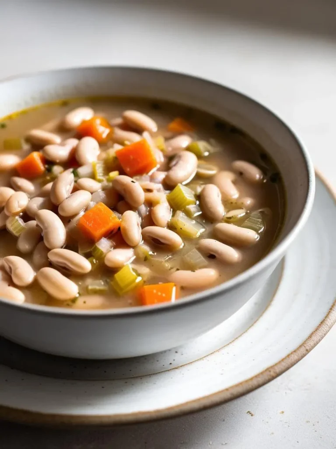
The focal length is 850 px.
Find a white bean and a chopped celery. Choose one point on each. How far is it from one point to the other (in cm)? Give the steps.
White bean: pixel (194, 278), depth ≈ 30.0 cm
Chopped celery: pixel (186, 226), depth ≈ 32.2 cm
Offset in the image plane ≈ 1.8 cm
Depth offset = 32.2 − 30.0 = 2.2 cm
Distance = √(offset in the image plane² + depth offset²) = √(1.8² + 2.2²) = 2.8 cm
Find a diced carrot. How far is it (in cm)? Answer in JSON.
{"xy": [98, 222], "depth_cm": 31.4}
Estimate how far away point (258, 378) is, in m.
0.278
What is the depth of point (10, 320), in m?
0.270
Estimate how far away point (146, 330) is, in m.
0.269
